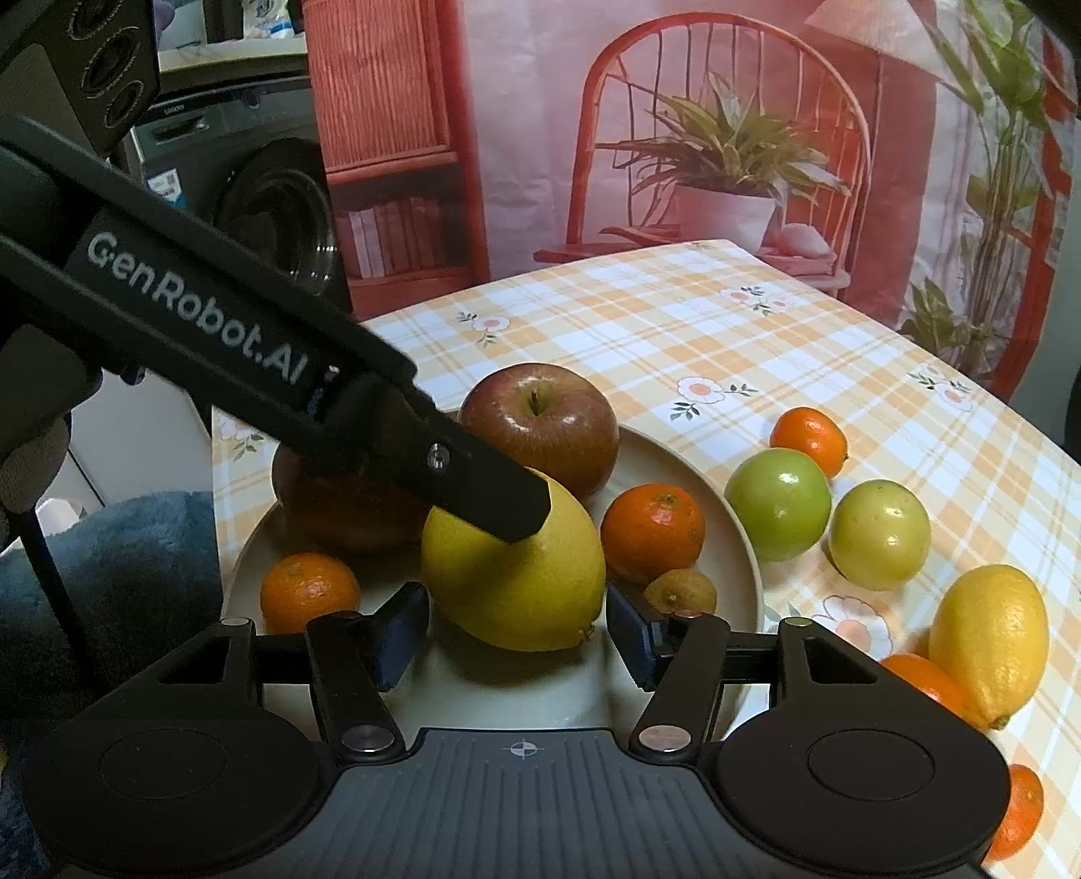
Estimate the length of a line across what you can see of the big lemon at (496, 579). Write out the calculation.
True size ≈ 4.6 cm
Endpoints: (434, 597), (601, 549)
Size in pixels = √((601 - 434)² + (597 - 549)²) = 174 px
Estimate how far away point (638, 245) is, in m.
0.606
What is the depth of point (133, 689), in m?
0.055
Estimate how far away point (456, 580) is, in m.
0.125
